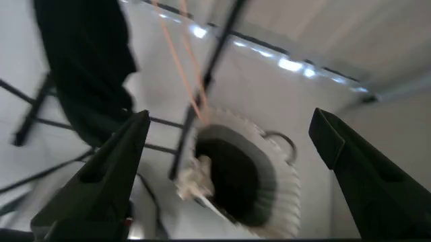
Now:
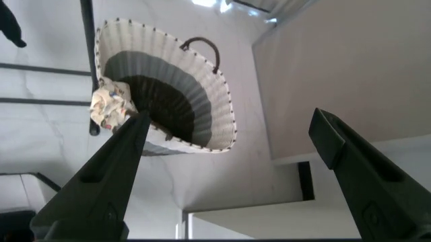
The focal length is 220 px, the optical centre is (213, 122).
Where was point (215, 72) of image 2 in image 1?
[288, 163]
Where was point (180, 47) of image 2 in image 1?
[261, 135]
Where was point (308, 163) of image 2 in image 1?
out of view
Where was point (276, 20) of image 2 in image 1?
[366, 91]
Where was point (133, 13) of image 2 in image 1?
[225, 74]
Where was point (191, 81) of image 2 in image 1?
[264, 158]
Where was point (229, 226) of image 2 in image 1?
out of view
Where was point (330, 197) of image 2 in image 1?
out of view
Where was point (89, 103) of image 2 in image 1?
[173, 151]
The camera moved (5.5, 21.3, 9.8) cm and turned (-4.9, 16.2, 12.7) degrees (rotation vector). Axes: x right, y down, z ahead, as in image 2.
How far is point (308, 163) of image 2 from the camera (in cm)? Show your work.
Same point in image 1: out of view, so can't triangulate
Depth by eye ≈ 134.5 cm
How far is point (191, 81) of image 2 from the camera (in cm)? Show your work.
Same point in image 1: (264, 158)
Lens distortion: small
Corrected for the turn = (264, 158) rotated by (4.9, -16.2, -12.7) degrees = (206, 133)
Shift in y = 133 − 81 = 52 px
Pixels from centre = 133 − 122 = 11 px
Depth = (focal length × move down − pixels from centre × move ahead) ÷ shift = (220 × 21.3 − 11 × 9.8) ÷ 52 = (4686 − 107.8) ÷ 52 = 4578.2 ÷ 52 = 88.0 cm
